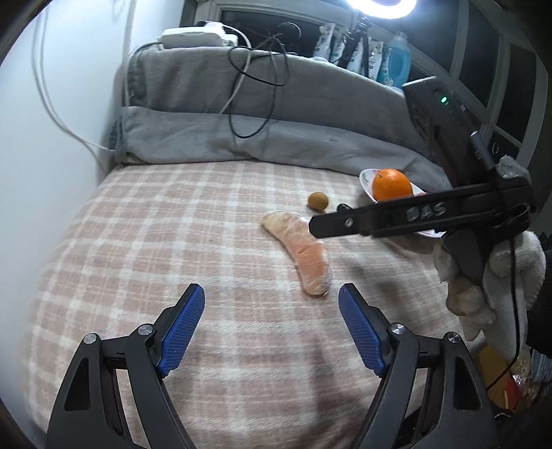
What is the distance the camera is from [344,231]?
0.483 feet

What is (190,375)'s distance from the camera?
0.114 m

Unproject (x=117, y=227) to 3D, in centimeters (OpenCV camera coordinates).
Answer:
(-17.8, -0.3, 19.8)

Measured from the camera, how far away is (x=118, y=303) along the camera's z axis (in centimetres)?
13.8

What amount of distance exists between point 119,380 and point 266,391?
0.356 ft

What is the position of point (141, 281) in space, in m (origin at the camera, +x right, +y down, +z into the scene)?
(-0.116, 0.046, 0.159)

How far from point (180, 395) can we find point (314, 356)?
10.3 centimetres

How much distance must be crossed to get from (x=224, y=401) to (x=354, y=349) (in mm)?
109

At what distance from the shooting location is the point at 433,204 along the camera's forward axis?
0.091 m

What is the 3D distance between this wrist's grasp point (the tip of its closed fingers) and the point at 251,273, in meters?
0.061

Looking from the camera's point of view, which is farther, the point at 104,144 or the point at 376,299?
the point at 104,144

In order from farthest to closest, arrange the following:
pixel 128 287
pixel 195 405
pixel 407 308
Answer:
pixel 407 308 > pixel 128 287 > pixel 195 405

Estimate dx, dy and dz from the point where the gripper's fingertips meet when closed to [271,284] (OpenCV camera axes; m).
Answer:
(0.000, 0.014, 0.054)

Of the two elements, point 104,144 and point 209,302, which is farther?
point 104,144

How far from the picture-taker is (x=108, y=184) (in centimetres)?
25.0

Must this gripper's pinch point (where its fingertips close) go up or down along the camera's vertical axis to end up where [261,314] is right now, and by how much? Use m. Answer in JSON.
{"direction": "down", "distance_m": 0.033}

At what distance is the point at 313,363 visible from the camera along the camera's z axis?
135mm

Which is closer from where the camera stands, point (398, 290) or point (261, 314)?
point (261, 314)

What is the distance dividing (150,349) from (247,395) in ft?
0.285

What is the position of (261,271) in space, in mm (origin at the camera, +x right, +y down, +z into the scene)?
(-9, 39, 192)

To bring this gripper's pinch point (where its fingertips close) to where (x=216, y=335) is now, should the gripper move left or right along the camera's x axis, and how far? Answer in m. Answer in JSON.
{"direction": "left", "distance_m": 0.041}

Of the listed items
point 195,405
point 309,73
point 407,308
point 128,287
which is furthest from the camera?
point 309,73

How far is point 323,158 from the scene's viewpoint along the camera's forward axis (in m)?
0.365

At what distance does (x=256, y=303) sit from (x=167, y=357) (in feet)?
0.357

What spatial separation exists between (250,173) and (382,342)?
0.298 metres

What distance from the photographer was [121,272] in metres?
0.159

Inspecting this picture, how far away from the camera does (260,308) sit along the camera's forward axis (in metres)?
0.165
